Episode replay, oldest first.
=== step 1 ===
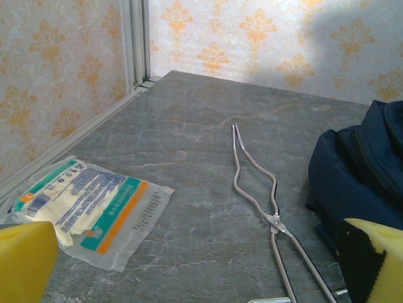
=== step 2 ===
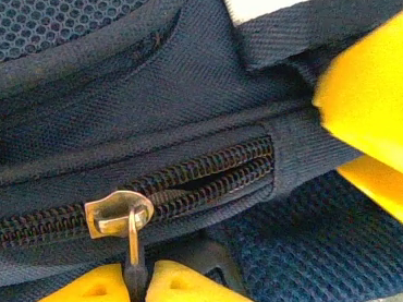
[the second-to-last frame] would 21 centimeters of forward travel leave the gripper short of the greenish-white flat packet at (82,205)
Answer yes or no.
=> no
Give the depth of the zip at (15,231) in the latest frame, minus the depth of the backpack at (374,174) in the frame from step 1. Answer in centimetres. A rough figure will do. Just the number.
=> -11
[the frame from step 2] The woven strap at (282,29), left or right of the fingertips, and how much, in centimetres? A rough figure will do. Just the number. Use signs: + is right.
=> 4
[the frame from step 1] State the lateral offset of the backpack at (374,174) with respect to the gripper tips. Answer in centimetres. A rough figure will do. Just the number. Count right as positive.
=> 13
